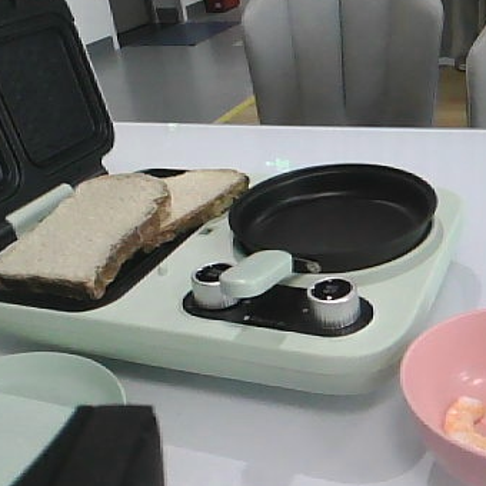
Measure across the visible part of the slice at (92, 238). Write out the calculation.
True size ≈ 13.5 cm
Endpoints: (33, 291), (160, 179)
Apparent size = √((160 − 33)² + (291 − 179)²) = 169 px
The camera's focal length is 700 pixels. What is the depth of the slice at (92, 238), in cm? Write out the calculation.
Distance from the camera = focal length × true size / apparent size = 700 × 13.5 / 169 = 55.9 cm
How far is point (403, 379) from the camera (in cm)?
38.1
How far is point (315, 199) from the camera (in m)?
0.615
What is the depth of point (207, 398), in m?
0.483
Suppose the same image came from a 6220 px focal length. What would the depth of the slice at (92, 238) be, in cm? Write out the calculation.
Distance from the camera = focal length × true size / apparent size = 6220 × 13.5 / 169 = 496.9 cm
